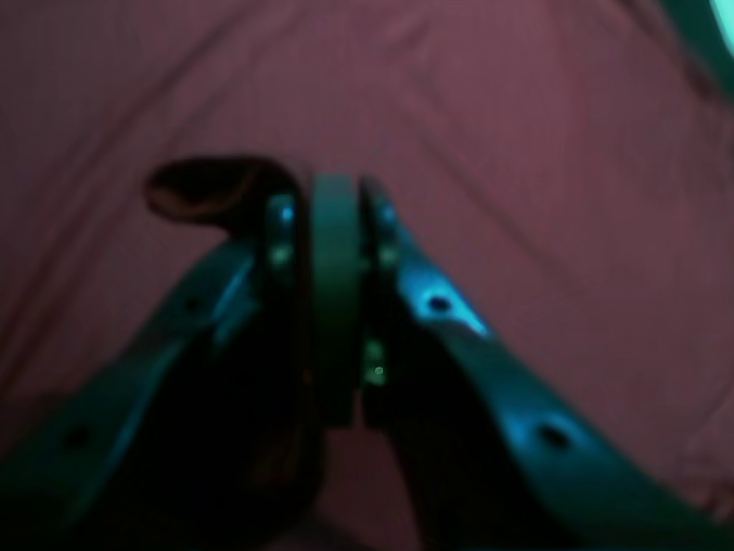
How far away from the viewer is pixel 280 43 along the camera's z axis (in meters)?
0.340

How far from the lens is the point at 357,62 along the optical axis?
1.205 feet

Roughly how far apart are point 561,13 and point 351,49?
0.677 ft

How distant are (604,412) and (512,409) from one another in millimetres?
371

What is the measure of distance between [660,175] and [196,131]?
37.8cm

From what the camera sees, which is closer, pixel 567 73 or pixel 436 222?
pixel 436 222

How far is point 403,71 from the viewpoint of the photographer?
385mm

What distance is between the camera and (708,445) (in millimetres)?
450

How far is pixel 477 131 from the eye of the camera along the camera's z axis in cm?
40.5

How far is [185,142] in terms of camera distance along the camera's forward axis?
29.7cm

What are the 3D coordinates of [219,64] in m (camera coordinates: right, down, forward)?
(-0.083, -0.118, 0.317)

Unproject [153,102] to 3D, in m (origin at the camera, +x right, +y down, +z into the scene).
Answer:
(-0.111, -0.090, 0.293)

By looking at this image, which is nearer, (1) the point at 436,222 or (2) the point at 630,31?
(1) the point at 436,222

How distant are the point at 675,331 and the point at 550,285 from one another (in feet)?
0.407

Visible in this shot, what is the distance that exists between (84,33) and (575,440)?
30.7cm

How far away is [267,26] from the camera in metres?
0.338

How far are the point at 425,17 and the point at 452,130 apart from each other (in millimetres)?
83

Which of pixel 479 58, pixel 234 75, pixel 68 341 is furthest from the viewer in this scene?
pixel 479 58

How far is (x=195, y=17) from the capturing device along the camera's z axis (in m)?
0.316

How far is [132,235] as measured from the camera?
0.894 feet

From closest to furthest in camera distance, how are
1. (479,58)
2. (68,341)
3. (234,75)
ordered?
(68,341), (234,75), (479,58)

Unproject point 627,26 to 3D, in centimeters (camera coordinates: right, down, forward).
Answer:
(22.2, -21.5, 51.3)

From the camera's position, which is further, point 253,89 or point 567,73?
point 567,73
